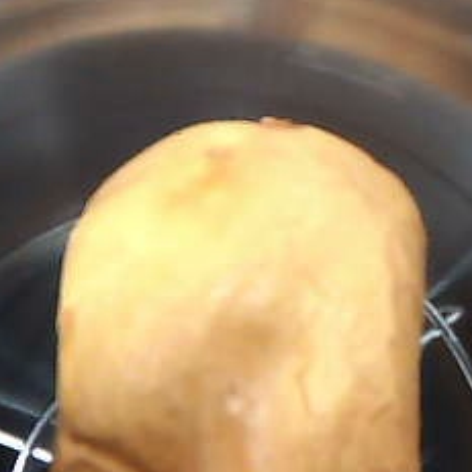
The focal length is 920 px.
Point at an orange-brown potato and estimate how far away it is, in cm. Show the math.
Pixel: (240, 321)
Opposite edges: (56, 443), (420, 445)
Size in the image = √((420 − 56)² + (445 − 443)²) = 364 px
Real size ≈ 4.4 cm
Distance from the camera = focal length × real size ÷ size in the image = 920 × 4.4 ÷ 364 = 11.1 cm
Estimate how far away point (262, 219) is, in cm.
10.9
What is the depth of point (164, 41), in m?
0.119
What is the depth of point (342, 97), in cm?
12.3
